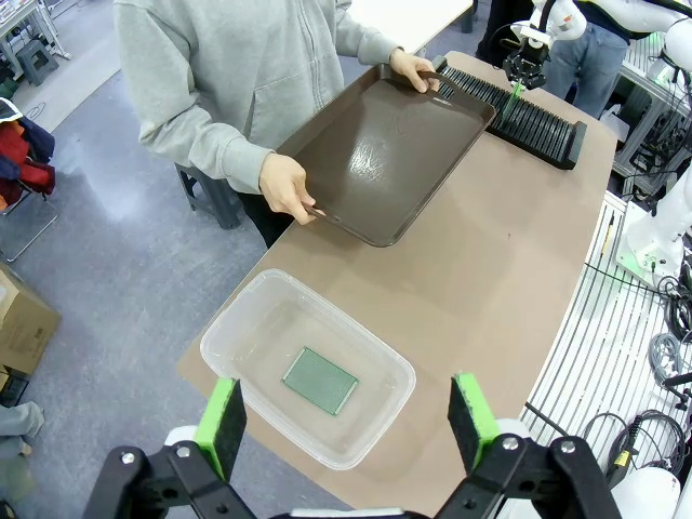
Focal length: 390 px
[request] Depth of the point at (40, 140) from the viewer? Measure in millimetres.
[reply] 1904 mm
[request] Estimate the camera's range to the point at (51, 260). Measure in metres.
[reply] 1.828 m
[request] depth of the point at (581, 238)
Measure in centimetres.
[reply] 79.1 cm
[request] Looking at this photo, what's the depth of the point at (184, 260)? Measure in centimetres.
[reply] 179.3 cm
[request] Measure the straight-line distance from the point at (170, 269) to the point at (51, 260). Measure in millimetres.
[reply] 880 mm
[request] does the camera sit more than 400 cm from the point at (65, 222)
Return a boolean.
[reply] False
